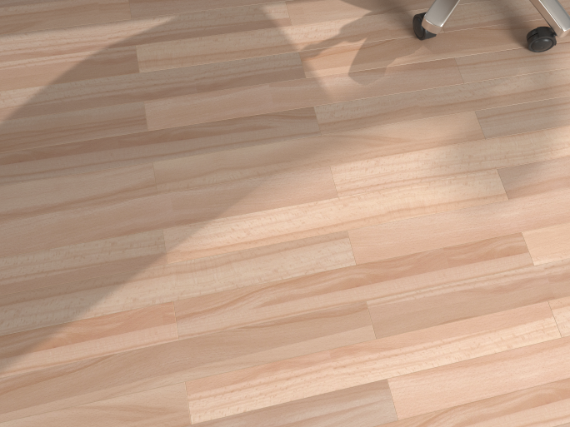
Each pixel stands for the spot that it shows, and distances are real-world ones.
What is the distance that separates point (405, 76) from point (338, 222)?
462 millimetres

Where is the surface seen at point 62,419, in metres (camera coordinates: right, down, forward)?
(-0.44, 0.40, 1.53)

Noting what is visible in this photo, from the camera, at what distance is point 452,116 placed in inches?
73.5

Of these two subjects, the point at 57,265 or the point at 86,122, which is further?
the point at 86,122

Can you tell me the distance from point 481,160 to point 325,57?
484mm

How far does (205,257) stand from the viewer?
1.68m

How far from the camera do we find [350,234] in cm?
172

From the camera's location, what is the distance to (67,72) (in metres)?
1.83

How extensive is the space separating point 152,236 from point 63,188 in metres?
0.24

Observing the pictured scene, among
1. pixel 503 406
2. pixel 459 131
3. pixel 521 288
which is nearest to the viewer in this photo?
pixel 503 406

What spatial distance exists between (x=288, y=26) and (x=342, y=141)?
0.37 metres

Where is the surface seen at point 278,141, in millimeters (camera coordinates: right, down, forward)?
(-15, -177, 1803)

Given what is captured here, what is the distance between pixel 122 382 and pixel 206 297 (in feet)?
0.78

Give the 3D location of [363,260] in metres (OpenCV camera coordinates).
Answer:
(0.18, 0.11, 1.70)

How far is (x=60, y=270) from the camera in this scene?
1.65m

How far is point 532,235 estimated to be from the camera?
69.1 inches

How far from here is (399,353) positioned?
1628 millimetres

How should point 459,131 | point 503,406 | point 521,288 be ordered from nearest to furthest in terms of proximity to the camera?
point 503,406 → point 521,288 → point 459,131

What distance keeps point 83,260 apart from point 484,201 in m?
0.95

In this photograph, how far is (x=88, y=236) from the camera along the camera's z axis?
168 cm

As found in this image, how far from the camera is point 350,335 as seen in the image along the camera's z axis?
163cm

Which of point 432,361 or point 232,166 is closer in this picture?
point 432,361
